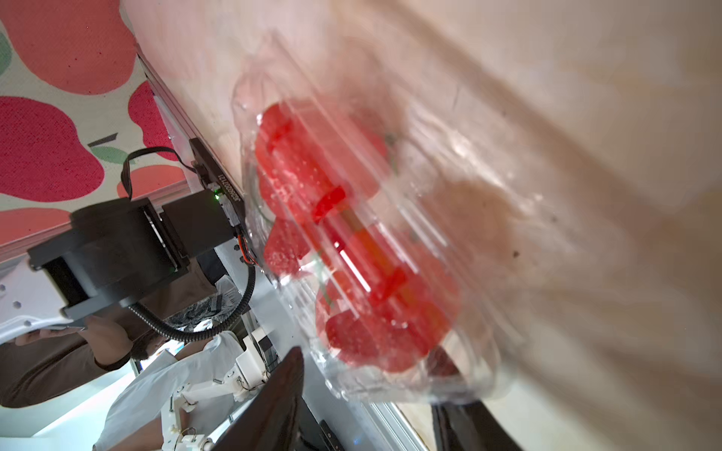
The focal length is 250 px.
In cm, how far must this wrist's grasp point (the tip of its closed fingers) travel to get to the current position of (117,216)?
24.8

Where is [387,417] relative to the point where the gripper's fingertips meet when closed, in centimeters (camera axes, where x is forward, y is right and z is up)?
(10.1, 2.0, -9.2)

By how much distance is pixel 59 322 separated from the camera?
19.7 cm

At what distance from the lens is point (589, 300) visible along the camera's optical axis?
60mm

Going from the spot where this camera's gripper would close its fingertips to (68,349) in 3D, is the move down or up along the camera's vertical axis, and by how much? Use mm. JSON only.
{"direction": "down", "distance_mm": 362}

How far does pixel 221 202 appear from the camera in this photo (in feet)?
0.864

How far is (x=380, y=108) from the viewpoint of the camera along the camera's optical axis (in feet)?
0.252

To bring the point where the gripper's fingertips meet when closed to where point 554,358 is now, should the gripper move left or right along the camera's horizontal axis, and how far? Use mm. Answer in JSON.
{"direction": "right", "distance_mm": 55}

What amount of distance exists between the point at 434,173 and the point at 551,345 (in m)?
0.056

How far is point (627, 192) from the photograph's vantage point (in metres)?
0.047

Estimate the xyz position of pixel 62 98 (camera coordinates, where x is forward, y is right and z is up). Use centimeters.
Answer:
(38.4, -45.3, 17.4)

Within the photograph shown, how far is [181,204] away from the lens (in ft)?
0.825

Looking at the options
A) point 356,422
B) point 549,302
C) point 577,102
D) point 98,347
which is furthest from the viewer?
point 98,347

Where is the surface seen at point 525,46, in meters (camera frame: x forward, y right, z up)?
(0.048, 0.032, 0.031)

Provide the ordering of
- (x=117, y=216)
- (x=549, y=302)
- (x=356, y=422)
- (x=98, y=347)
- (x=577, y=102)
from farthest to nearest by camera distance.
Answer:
1. (x=98, y=347)
2. (x=356, y=422)
3. (x=117, y=216)
4. (x=549, y=302)
5. (x=577, y=102)

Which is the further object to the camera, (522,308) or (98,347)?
(98,347)

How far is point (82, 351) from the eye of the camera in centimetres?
87.7

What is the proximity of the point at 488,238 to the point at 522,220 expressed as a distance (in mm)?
11

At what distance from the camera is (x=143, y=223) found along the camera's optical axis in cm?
23.1

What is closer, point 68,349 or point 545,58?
point 545,58

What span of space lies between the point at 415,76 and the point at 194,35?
0.568ft

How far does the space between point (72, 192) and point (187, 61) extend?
476 millimetres

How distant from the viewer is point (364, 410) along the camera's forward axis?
9.29 inches

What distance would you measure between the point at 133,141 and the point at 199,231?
0.371 metres

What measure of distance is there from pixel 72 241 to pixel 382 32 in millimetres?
263

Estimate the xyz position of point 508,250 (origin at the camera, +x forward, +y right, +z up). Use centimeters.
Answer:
(6.9, 4.1, -0.7)
